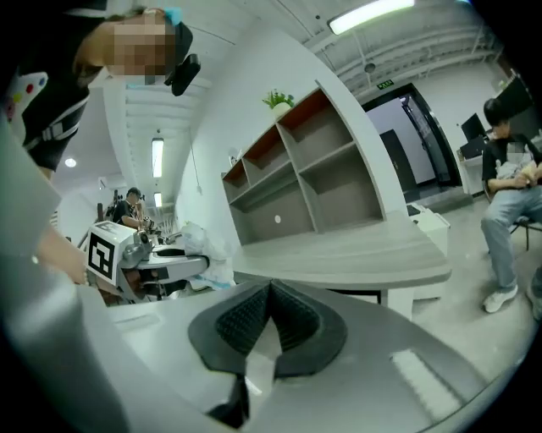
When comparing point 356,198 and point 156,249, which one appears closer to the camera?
point 156,249

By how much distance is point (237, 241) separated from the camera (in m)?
1.226

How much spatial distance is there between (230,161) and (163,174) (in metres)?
3.151

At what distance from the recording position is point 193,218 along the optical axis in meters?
2.258

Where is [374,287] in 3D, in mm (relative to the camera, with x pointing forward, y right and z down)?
(112, 119, 85)

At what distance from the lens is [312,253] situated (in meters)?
0.305

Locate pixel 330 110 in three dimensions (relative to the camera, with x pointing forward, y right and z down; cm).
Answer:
(45.7, 26.9, -47.1)

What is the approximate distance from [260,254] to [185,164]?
2647mm

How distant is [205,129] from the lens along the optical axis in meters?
1.349

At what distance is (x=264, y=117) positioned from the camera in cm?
72.0

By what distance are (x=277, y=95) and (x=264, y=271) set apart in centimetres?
73.4

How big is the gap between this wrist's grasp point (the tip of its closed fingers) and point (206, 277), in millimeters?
131

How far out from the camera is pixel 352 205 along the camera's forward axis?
49.1 cm

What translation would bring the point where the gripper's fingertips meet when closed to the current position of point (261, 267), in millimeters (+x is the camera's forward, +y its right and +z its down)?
(211, -19, 86)

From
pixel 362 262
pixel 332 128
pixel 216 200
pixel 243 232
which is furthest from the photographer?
pixel 216 200

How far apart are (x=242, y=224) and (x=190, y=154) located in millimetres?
1781

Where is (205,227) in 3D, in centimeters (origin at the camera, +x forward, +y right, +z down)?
(184.4, -101.1, 21.1)

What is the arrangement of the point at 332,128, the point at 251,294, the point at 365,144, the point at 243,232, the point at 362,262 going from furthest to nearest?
the point at 243,232
the point at 332,128
the point at 365,144
the point at 362,262
the point at 251,294

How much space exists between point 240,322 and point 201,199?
1996mm

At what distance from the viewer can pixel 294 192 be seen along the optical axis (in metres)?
0.682

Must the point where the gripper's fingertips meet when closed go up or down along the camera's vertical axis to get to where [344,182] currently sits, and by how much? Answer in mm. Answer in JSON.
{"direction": "up", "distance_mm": 190}

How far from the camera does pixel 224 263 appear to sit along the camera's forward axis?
0.595 ft

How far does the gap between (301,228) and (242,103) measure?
1.058m

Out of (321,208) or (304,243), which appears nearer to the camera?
(304,243)

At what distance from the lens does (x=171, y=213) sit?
438.8cm

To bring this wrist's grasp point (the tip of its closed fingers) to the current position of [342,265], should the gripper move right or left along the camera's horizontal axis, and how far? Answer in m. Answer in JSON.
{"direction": "right", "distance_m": 0.125}

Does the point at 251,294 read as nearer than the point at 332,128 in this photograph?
Yes
